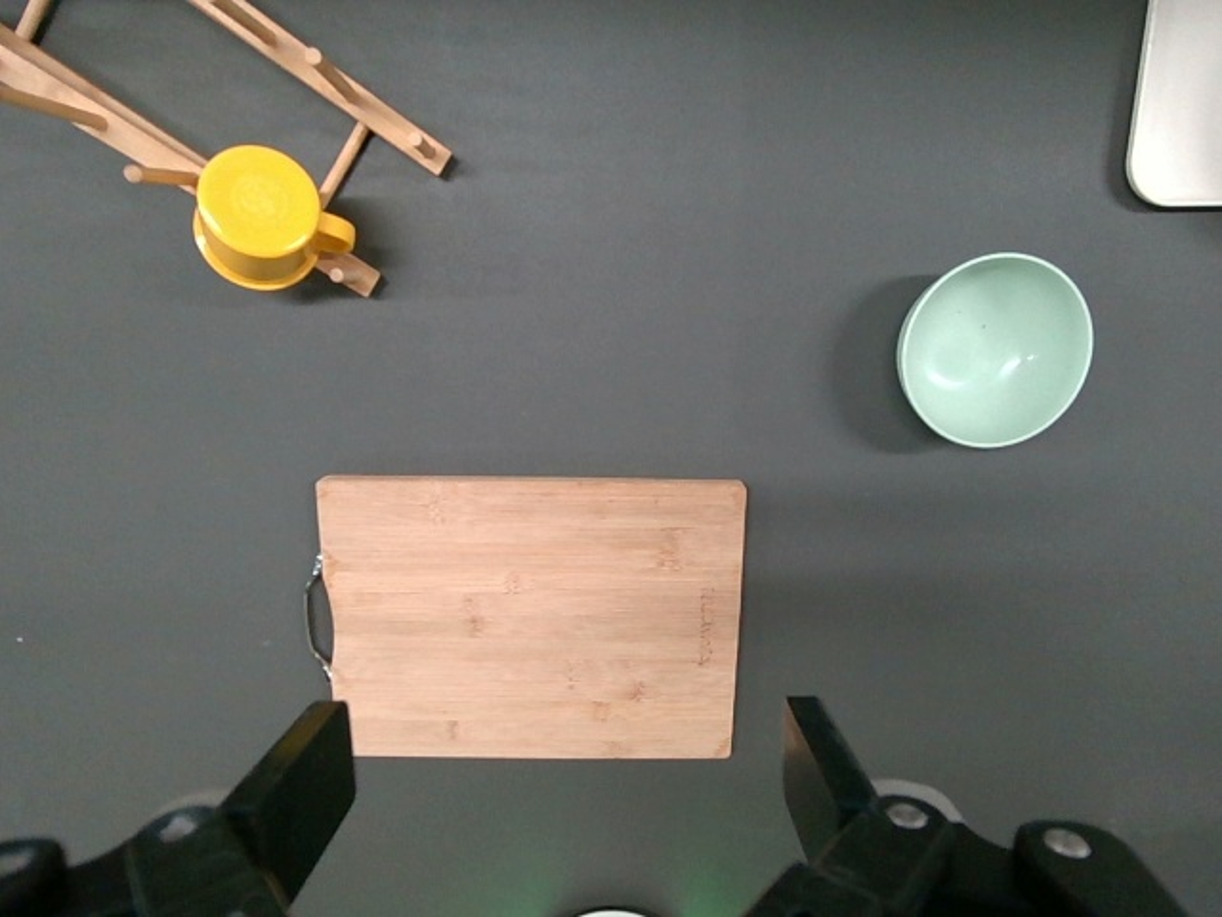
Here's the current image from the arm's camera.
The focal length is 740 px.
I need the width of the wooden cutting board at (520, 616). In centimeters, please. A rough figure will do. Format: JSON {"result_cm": 32}
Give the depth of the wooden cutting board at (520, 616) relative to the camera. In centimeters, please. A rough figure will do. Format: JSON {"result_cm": 59}
